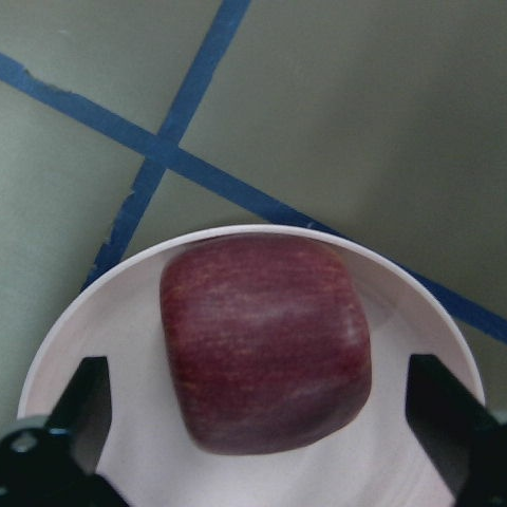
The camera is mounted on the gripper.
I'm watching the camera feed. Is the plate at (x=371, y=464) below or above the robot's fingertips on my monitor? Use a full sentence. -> The plate at (x=371, y=464) appears below the robot's fingertips in the photo.
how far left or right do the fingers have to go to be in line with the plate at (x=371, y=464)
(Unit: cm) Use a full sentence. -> Relative to the jaws, the side-to-side position of the plate is 5.8 centimeters right.
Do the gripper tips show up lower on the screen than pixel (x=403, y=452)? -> No.
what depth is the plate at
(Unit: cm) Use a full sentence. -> The plate appears at a camera distance of 23.3 centimeters.
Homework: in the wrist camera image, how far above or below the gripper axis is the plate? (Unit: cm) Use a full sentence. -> The vertical component of the plate's offset from the gripper axis, in the wrist image, is 7.5 centimeters down.
